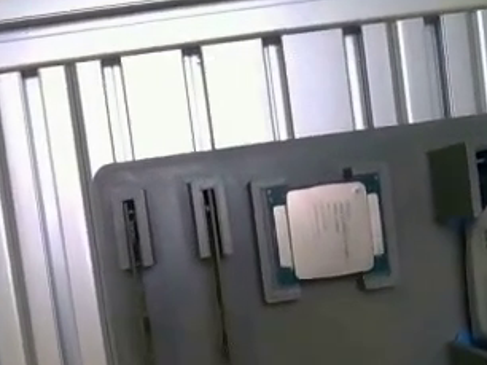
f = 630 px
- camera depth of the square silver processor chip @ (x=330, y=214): 11.4 in
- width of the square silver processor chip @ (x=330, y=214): 1.5 in
